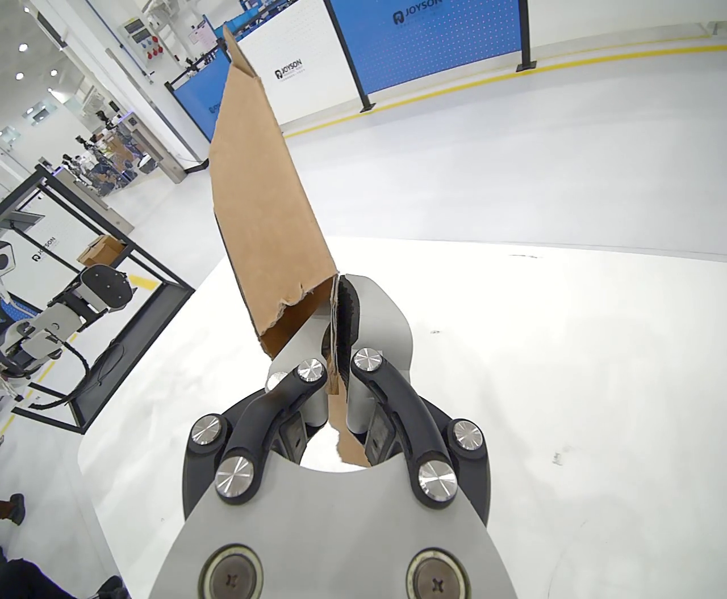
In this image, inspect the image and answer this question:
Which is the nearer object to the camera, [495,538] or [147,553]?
[495,538]

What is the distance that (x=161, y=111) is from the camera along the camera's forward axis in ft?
11.580

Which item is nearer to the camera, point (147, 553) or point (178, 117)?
point (147, 553)

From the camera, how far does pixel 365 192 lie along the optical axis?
192.7 centimetres

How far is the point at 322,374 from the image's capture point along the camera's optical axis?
0.082m

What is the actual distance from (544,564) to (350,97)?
346.7 cm

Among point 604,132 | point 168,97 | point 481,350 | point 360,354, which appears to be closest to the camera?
point 360,354

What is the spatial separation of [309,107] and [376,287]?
3662mm

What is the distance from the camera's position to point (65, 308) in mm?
309

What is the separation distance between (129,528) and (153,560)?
0.237ft

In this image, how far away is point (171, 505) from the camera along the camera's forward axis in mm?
335

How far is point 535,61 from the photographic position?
76.33 inches

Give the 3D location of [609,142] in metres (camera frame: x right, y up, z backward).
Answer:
(1.333, 0.736, -1.222)

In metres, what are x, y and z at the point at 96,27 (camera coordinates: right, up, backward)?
(-2.796, 2.970, -2.728)

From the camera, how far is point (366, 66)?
2.466 m

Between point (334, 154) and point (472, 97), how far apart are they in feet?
4.118

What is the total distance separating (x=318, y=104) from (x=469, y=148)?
2090 millimetres

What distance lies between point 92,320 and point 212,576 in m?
0.402

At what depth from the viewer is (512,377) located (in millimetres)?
262

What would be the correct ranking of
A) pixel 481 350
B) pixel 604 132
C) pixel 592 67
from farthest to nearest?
pixel 592 67 > pixel 604 132 > pixel 481 350

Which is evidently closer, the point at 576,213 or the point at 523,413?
the point at 523,413

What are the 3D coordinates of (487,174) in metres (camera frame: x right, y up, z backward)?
(0.799, 0.650, -1.487)

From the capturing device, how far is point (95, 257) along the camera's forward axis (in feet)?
3.457
